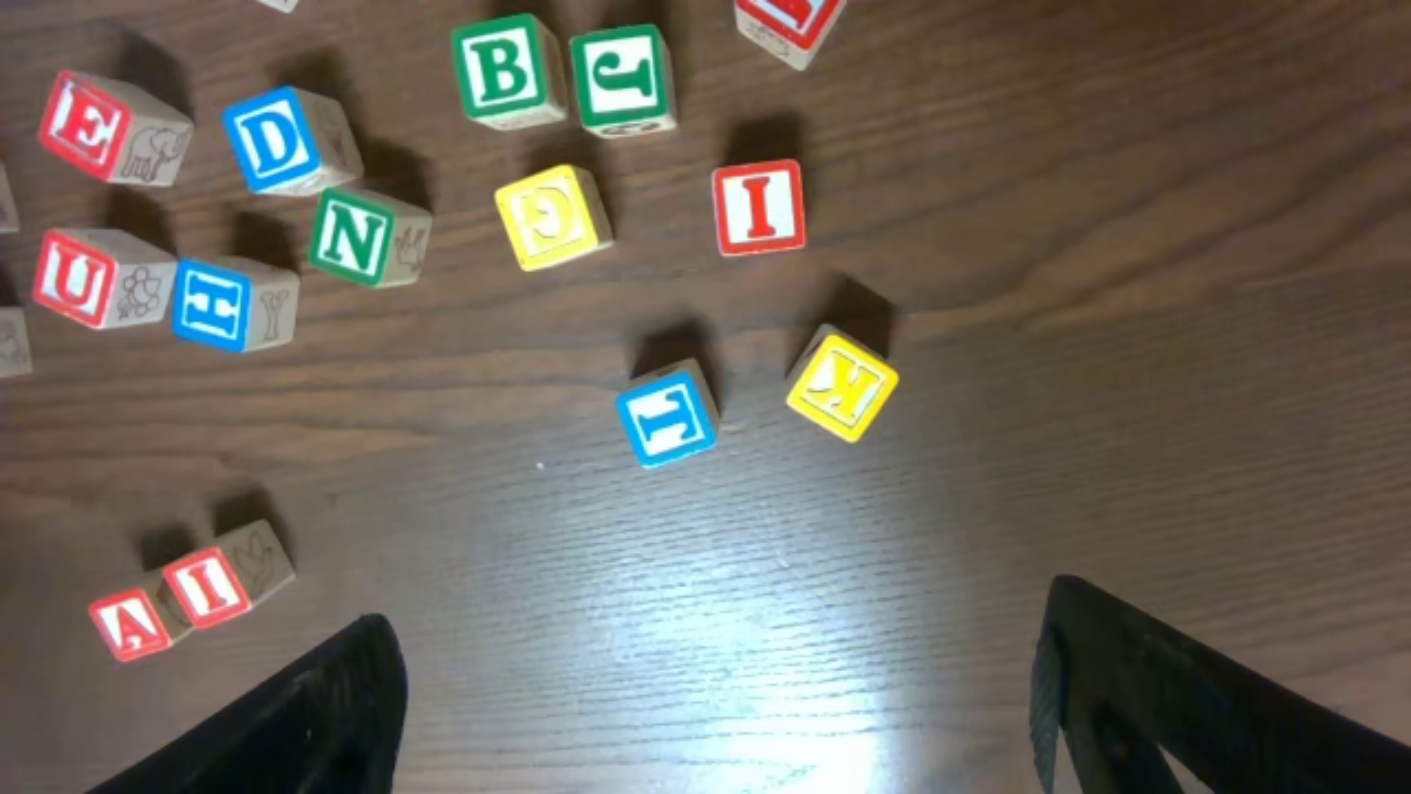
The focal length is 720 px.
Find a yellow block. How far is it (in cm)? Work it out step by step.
Pixel: (845, 384)
Opposite edges: (804, 364), (880, 409)
Size in pixels = √((880 - 804)² + (409 - 364)²) = 88 px
True size ≈ 3.2 cm
Distance = focal length · true size / size in pixels = 720 · 3.2 / 88 = 26.2 cm
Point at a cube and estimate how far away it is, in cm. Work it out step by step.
Pixel: (508, 56)
Opposite edges: (459, 83), (561, 63)
Size in pixels = √((561 - 459)² + (83 - 63)²) = 104 px
True size ≈ 3.6 cm
Distance = focal length · true size / size in pixels = 720 · 3.6 / 104 = 24.9 cm
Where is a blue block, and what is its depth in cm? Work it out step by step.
Pixel: (664, 406)
Opposite edges: (628, 435), (710, 402)
Size in pixels = √((710 - 628)² + (435 - 402)²) = 88 px
True size ≈ 3.3 cm
Distance = focal length · true size / size in pixels = 720 · 3.3 / 88 = 27.0 cm
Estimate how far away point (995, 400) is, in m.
0.284
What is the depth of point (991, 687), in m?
0.311
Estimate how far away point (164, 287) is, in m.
0.299
